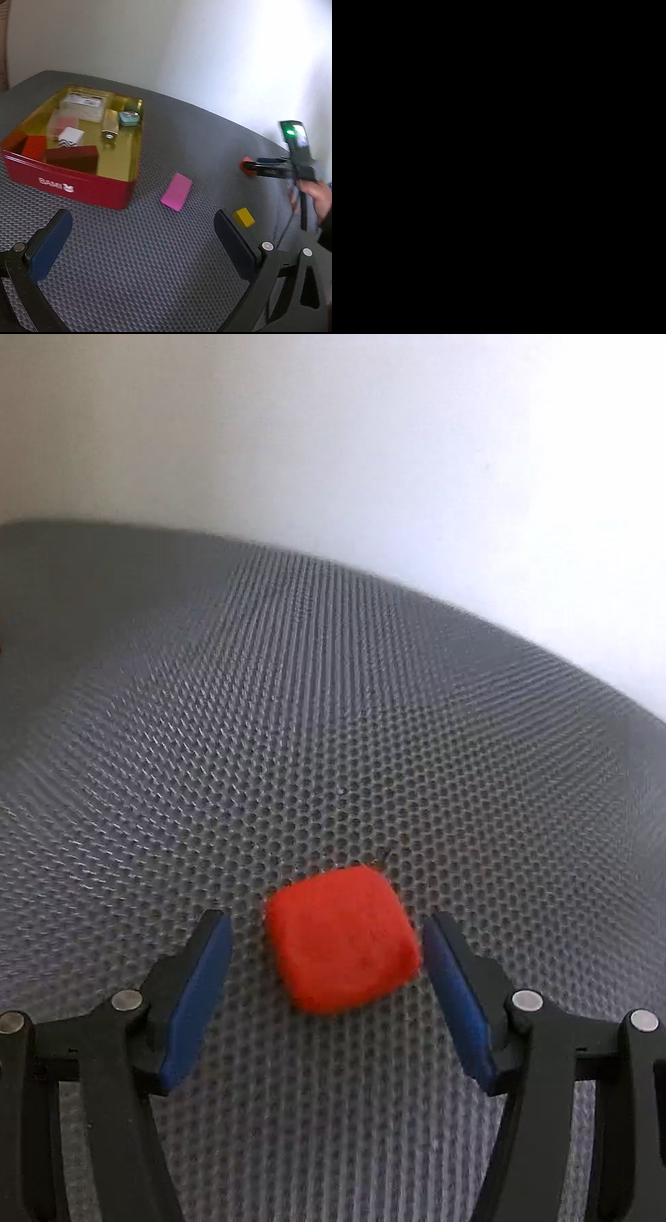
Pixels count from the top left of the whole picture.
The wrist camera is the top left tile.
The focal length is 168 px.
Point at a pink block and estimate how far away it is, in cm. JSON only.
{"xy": [176, 192], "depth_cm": 22.5}
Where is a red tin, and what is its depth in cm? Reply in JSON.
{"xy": [100, 187], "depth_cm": 16.7}
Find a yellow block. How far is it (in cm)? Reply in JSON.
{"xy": [244, 217], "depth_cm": 22.4}
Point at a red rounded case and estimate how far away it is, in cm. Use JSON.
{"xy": [249, 173], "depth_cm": 32.0}
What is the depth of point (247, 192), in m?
0.278
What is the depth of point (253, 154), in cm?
40.1
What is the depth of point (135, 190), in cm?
22.4
